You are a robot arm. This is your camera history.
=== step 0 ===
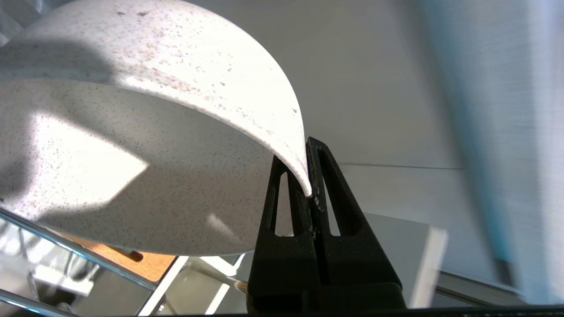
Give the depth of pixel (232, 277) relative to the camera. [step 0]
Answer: 331 millimeters
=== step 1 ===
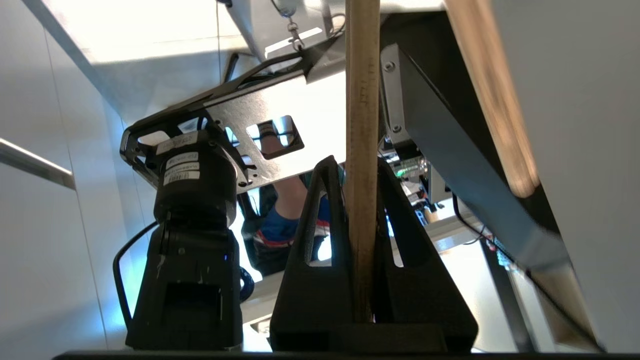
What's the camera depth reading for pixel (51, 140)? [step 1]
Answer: 594 millimeters
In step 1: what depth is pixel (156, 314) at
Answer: 283 millimeters
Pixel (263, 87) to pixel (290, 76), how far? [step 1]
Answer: 30 millimeters
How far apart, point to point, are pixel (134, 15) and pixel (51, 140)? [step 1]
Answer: 411 millimeters
